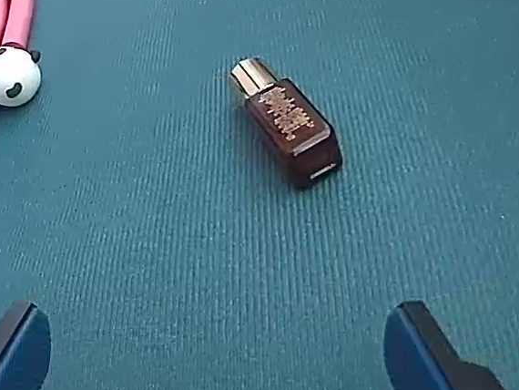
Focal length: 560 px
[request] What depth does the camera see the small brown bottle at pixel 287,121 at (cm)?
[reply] 19 cm
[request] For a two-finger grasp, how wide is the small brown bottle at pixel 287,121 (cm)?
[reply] 2 cm
